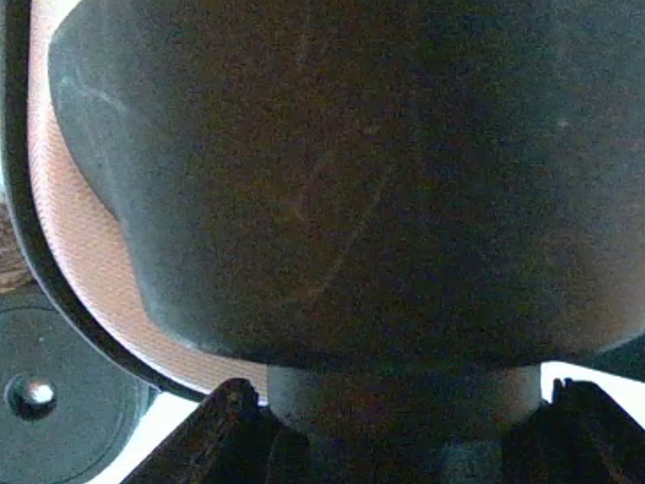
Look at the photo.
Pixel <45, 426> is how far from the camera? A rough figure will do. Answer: 23 cm
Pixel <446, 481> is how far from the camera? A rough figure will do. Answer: 7 cm
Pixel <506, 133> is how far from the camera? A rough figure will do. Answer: 5 cm
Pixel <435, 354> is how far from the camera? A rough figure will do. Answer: 6 cm
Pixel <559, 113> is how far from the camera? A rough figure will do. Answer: 5 cm
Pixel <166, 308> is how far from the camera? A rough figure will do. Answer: 7 cm
